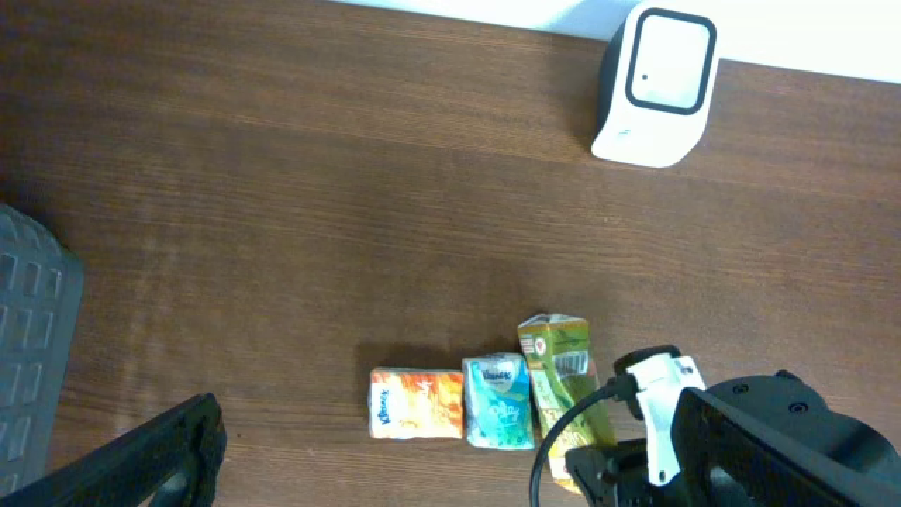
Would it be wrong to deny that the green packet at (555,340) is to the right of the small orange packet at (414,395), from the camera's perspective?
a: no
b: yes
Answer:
b
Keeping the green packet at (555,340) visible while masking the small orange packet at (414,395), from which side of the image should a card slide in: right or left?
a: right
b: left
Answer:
b
